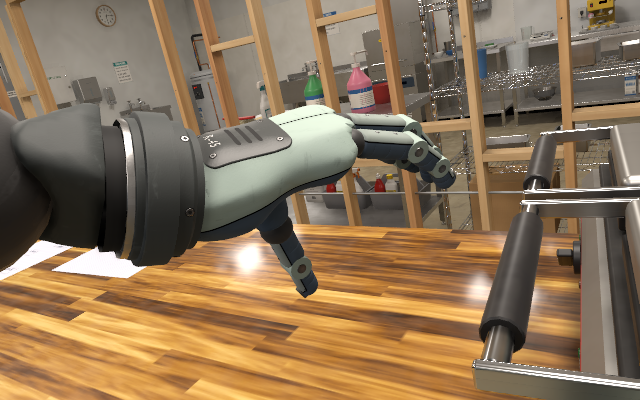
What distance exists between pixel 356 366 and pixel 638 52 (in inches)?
84.66

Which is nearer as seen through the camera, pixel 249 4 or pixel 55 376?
pixel 55 376

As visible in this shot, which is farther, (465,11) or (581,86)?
(581,86)

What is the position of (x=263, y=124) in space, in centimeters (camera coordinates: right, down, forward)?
(-2.7, -3.6, 23.1)

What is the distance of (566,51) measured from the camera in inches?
77.32

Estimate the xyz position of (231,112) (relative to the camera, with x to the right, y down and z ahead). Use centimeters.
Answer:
(-56.0, -55.4, 308.4)

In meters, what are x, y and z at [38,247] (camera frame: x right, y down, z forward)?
(-0.790, 0.133, 1.367)

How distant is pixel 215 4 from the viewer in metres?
7.913

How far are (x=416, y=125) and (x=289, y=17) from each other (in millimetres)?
7528

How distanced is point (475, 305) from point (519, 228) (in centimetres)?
29.4

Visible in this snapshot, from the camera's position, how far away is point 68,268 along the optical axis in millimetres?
1147

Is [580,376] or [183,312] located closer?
[580,376]

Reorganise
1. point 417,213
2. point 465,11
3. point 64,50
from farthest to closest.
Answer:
point 64,50, point 417,213, point 465,11

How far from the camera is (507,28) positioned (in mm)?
5778

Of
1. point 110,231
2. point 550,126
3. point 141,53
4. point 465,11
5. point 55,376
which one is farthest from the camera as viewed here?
point 141,53

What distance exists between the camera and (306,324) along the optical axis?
70.5 centimetres

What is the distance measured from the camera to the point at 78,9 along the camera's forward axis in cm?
670.7

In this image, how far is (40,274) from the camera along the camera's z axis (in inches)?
45.19

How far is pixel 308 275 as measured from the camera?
28.7 cm

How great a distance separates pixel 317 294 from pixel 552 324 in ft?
1.130

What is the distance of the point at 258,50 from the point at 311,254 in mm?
2077

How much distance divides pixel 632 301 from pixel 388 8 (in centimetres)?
223.2

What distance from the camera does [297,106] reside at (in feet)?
24.076
